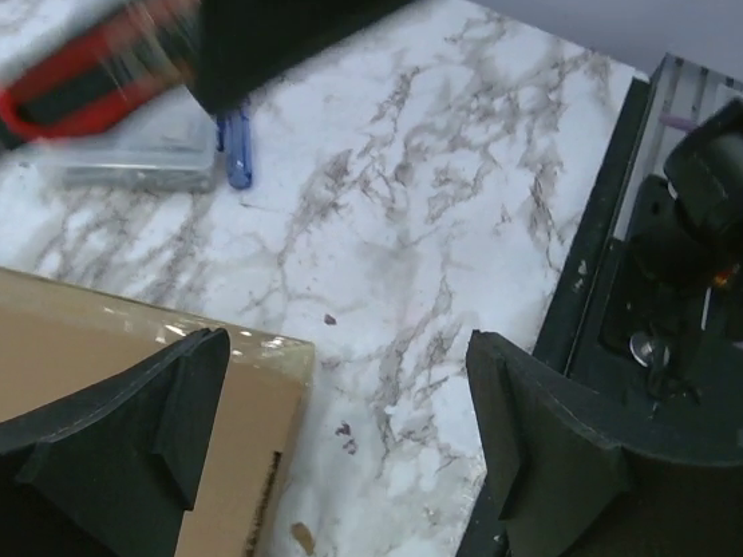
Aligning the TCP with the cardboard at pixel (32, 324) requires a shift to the left.
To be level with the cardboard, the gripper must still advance 8.2 cm.
